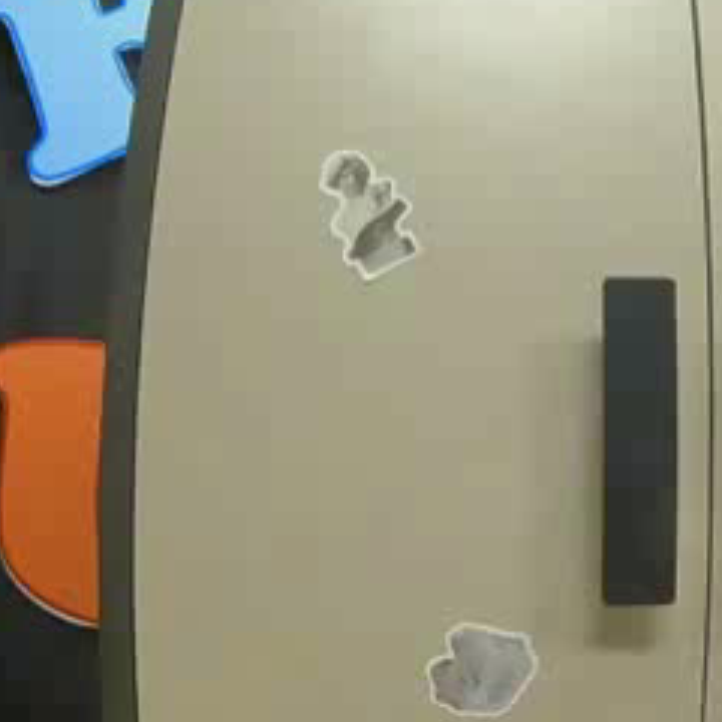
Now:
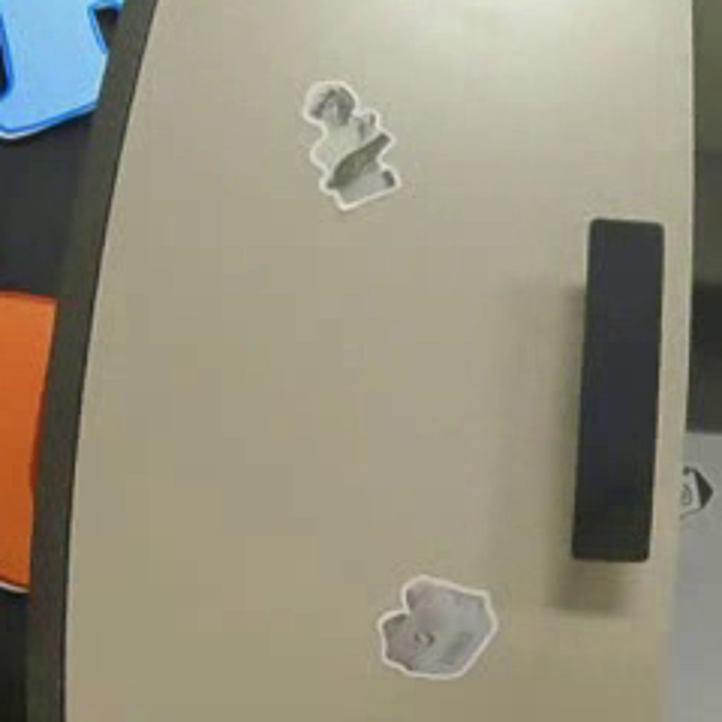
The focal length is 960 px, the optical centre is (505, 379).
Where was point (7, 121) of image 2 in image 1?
[43, 169]
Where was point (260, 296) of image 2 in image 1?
[293, 366]
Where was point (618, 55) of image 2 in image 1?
[624, 106]
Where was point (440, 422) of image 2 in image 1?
[473, 477]
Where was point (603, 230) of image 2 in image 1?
[615, 287]
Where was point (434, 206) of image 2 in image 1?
[454, 269]
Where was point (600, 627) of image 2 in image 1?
[638, 664]
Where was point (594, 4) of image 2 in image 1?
[597, 53]
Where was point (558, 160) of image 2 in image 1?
[572, 218]
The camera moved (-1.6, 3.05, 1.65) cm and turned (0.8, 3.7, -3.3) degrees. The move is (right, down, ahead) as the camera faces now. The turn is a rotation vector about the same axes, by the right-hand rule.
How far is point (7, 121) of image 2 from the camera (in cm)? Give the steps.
In image 1: (43, 169)
Lens distortion: too large to triangulate
Estimated depth ~ 82.4 cm
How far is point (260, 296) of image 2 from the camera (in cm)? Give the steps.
In image 1: (293, 366)
Lens distortion: too large to triangulate
Estimated depth ~ 37.1 cm
